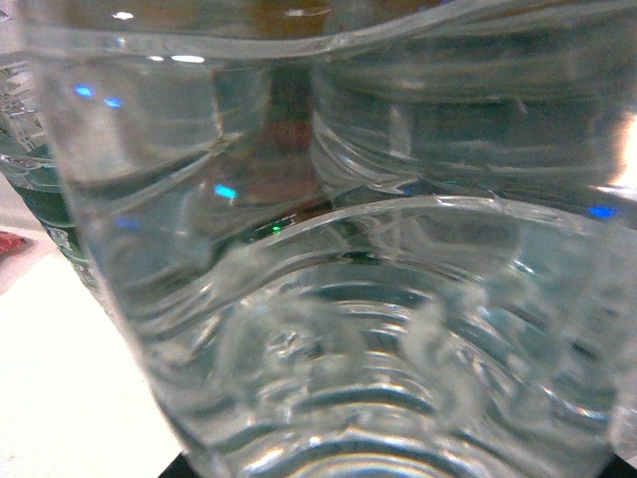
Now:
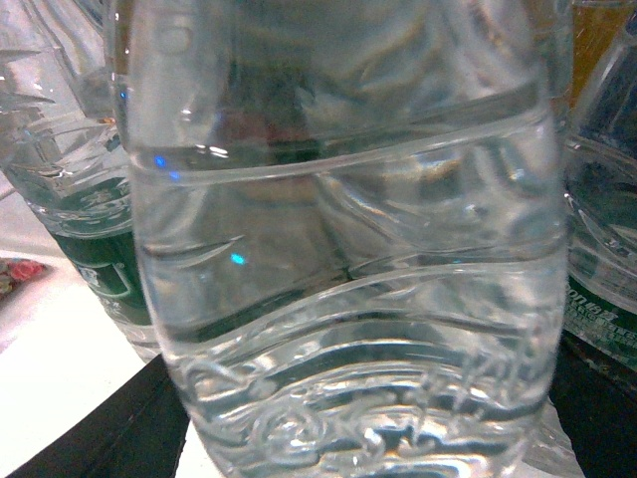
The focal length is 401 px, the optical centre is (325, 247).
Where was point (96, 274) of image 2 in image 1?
[66, 235]
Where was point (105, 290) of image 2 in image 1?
[76, 254]
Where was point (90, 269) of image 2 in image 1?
[59, 229]
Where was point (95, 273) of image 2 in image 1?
[65, 234]
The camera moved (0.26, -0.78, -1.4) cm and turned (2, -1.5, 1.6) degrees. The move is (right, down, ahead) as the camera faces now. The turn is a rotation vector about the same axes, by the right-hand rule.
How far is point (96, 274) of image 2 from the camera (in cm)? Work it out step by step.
In image 1: (66, 235)
Lens distortion: small
With the camera's turn undone = (66, 235) rotated by (-2, 1.5, -1.6) degrees = (81, 256)
Shift in y = 256 - 274 = -18 px
Pixels from centre = 256 - 247 = 9 px
Depth = (focal length * move down - pixels from centre * move ahead) / shift = (401 * (-0.78) - 9 * (-1.4)) / (-18) = (-312.78 - (-12.6)) / (-18) = -300.18 / (-18) = 16.7 cm
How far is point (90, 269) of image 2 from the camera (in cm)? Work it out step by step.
In image 1: (59, 229)
Lens distortion: small
With the camera's turn undone = (59, 229) rotated by (-2, 1.5, -1.6) degrees = (74, 250)
Shift in y = 250 - 269 = -19 px
Pixels from centre = 250 - 247 = 3 px
Depth = (focal length * move down - pixels from centre * move ahead) / shift = (401 * (-0.78) - 3 * (-1.4)) / (-19) = (-312.78 - (-4.2)) / (-19) = -308.58 / (-19) = 16.2 cm
